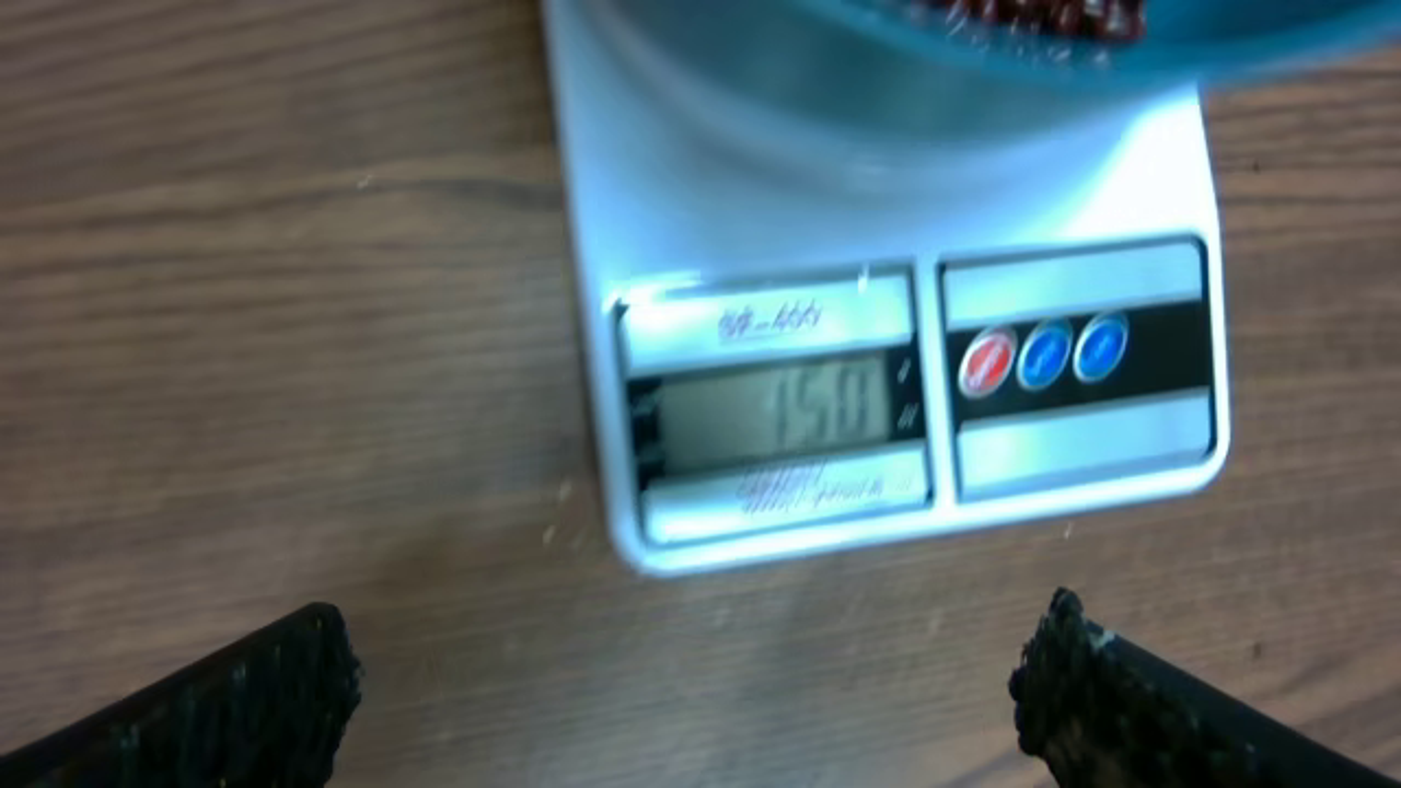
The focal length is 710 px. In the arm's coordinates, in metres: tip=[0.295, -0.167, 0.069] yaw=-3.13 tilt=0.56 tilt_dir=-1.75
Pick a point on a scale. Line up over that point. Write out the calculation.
Scale: pixel (878, 219)
Spot straight below the gripper: (664, 573)
Offset right in the image ≈ 0.047 m
Offset up in the image ≈ 0.080 m
Image right, in the arm's axes = (cos(yaw), sin(yaw)) = (cos(-3.13), sin(-3.13)) = (-1.000, -0.012)
Image up, in the arm's axes = (-sin(yaw), cos(yaw)) = (0.012, -1.000)
Move = offset right × image right + offset up × image up = 0.047 × (-1.000, -0.012) + 0.080 × (0.012, -1.000) = (-0.046, -0.081) m
Target = tip + move = (0.295, -0.167) + (-0.046, -0.081) = (0.249, -0.248) m
Distance to move = √((-0.046)² + (-0.081)²) = 0.093 m
Lined up already (within 0.02 m)? 0.093 ≥ 0.02, so no
